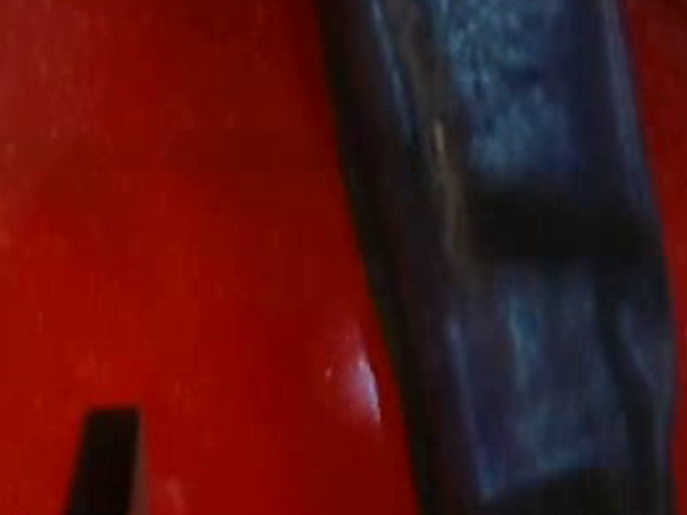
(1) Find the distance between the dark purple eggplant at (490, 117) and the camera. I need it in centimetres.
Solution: About 22.8 cm
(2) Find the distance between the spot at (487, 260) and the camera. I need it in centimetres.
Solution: About 22.9 cm
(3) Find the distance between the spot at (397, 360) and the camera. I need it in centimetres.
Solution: About 23.9 cm
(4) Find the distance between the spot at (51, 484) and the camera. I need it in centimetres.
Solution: About 24.3 cm
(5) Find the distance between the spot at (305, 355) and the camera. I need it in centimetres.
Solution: About 24.8 cm
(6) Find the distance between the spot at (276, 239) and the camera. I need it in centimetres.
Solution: About 24.8 cm
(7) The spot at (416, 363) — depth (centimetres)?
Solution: About 23.4 cm
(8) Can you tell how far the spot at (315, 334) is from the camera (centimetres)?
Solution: About 24.8 cm
